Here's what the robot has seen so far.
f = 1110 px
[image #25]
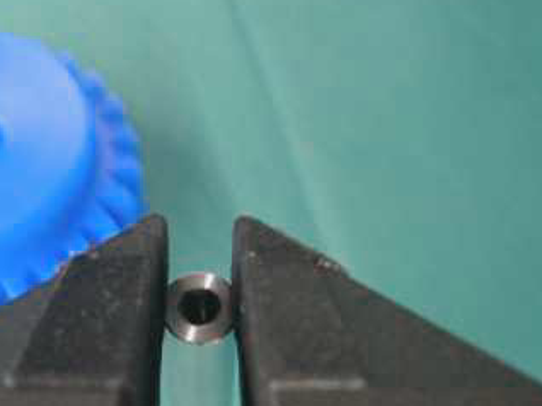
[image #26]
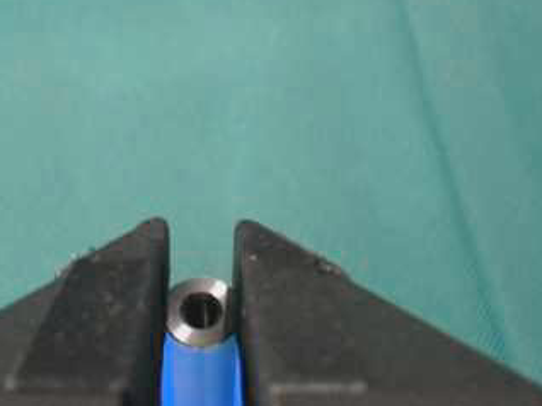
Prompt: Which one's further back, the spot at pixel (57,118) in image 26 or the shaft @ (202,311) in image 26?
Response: the spot at pixel (57,118) in image 26

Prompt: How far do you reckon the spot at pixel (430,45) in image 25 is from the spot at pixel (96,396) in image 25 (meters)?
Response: 0.26 m

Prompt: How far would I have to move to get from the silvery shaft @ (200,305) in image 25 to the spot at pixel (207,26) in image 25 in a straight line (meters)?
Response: 0.21 m or so.

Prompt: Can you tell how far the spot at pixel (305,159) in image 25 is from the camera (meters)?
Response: 0.32 m, roughly.

